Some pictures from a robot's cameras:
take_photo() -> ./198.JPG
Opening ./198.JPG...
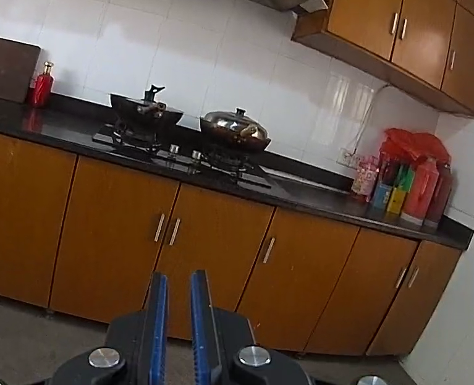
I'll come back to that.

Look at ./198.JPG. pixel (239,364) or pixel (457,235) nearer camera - Pixel (239,364).
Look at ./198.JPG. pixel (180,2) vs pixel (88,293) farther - Pixel (180,2).
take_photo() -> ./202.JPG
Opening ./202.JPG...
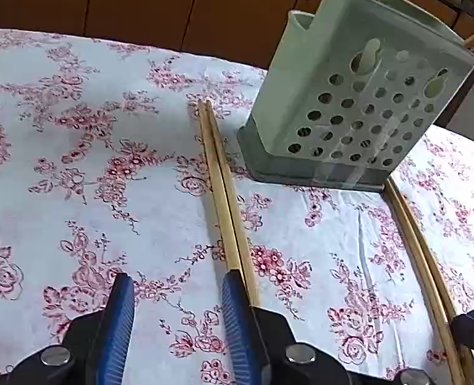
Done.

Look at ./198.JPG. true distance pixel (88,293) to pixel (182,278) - 0.38 m.
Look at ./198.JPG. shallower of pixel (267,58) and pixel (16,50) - Pixel (16,50).
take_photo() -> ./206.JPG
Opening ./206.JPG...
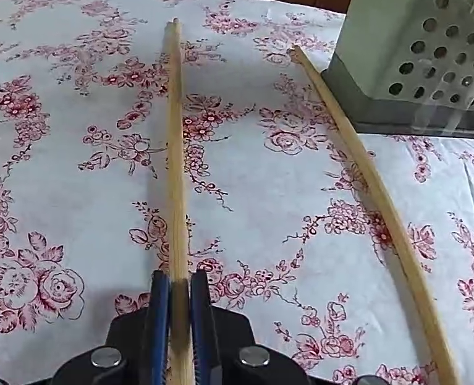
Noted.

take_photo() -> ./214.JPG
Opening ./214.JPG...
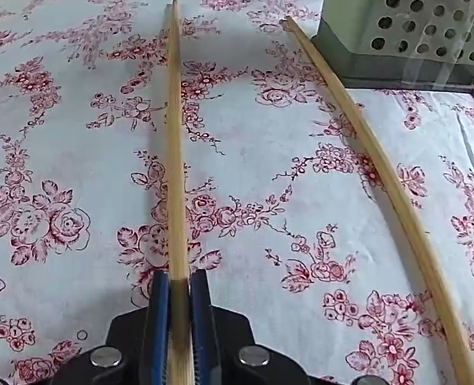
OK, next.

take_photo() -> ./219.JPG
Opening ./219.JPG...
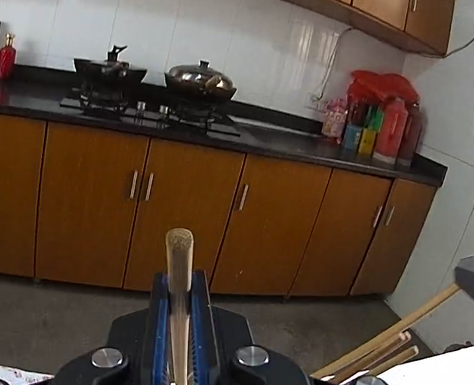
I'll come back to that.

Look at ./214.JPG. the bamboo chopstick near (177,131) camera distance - 0.17 m.
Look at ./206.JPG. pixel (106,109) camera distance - 0.18 m.
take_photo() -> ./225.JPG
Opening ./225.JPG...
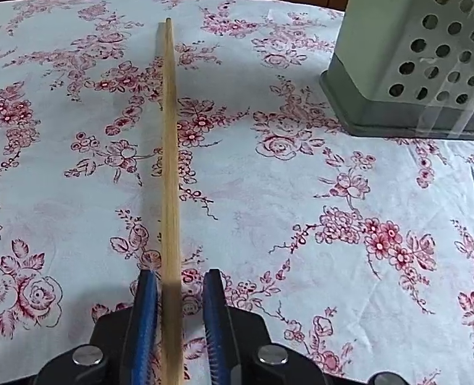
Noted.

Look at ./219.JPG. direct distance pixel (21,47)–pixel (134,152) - 0.88 m.
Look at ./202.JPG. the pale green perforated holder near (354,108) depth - 0.23 m.
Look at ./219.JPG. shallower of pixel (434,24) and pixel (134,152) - Pixel (134,152).
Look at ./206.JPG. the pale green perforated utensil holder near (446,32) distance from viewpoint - 0.17 m.
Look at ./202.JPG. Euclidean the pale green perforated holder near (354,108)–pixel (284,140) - 0.05 m.
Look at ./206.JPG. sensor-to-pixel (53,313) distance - 0.11 m.
